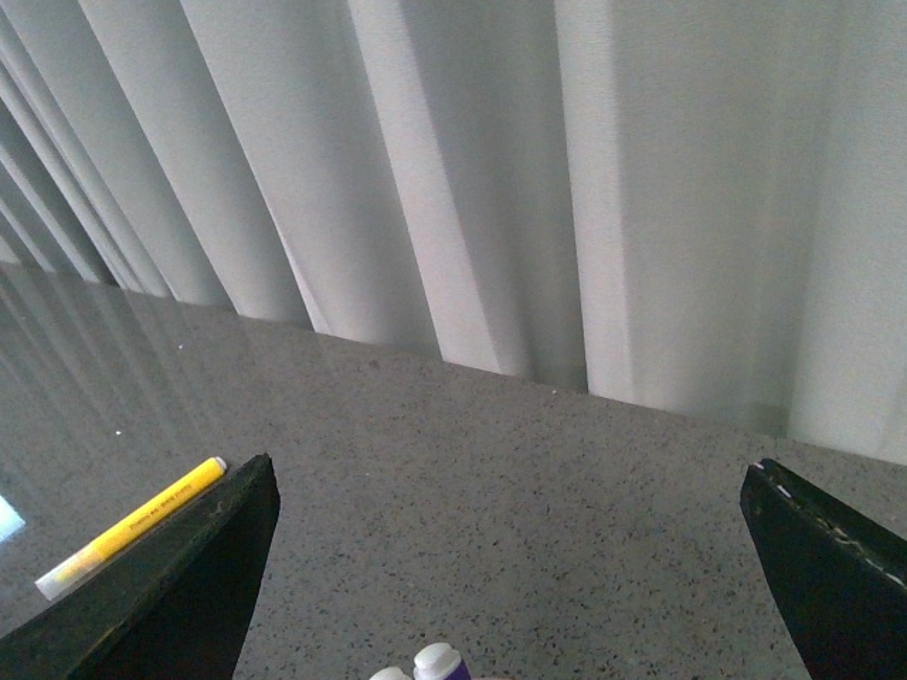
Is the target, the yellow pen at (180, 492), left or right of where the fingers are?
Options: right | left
left
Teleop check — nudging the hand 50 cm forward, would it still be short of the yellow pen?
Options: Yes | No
No
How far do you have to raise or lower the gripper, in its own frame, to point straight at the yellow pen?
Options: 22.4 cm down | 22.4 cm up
22.4 cm down
